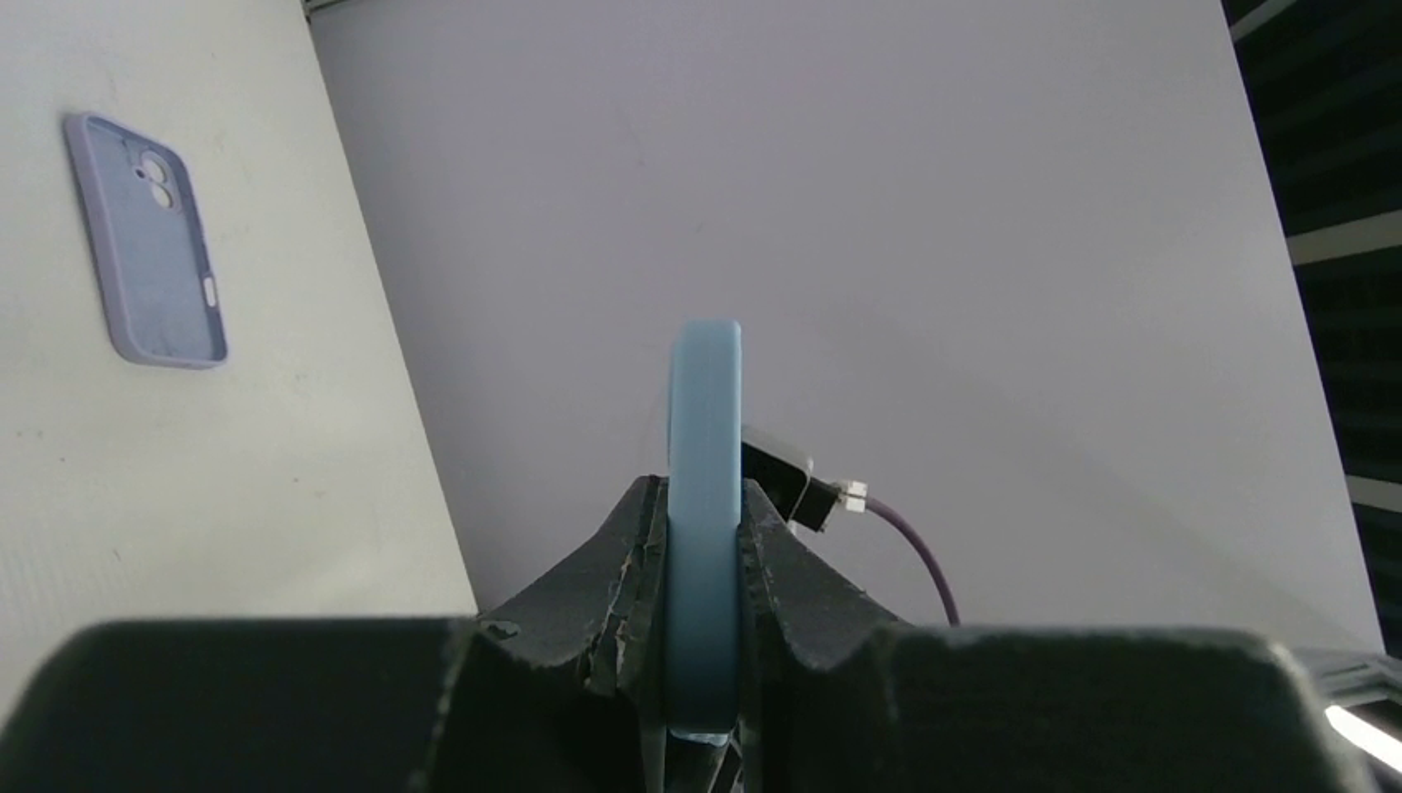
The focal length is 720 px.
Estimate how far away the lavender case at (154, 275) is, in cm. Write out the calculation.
Physical size: about 15.3 cm
Edges: (121, 126), (174, 365)
Size in pixels = sqrt((174 - 121)^2 + (365 - 126)^2) = 245 px
Distance = focal length * physical size / size in pixels = 720 * 15.3 / 245 = 45.0 cm
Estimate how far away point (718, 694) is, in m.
0.106
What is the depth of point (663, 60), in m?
0.740
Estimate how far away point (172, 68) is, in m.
0.510
